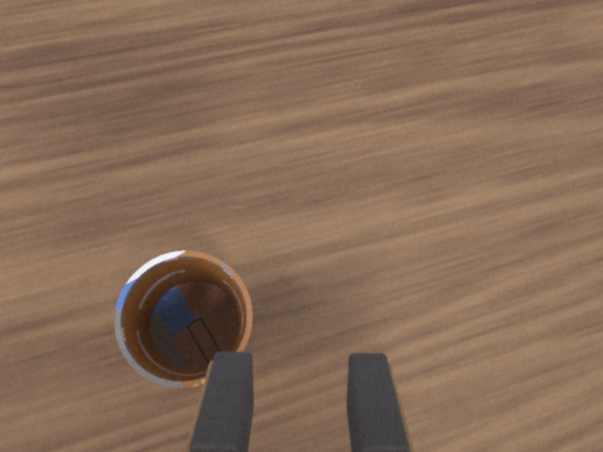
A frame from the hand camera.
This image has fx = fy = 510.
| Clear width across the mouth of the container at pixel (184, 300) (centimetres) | 4 |
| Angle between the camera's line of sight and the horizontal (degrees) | 74 |
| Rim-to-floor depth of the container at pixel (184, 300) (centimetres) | 6 |
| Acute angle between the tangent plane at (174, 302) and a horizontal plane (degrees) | 0 |
